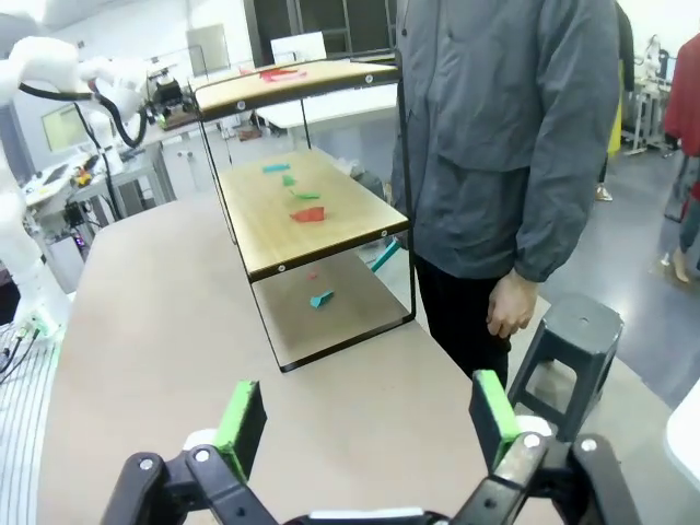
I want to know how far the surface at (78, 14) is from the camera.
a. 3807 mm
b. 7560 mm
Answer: a
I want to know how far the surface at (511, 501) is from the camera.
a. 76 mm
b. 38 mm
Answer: a
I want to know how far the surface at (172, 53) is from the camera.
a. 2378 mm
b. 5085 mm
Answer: b
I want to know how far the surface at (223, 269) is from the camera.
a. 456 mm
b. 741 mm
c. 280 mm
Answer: b
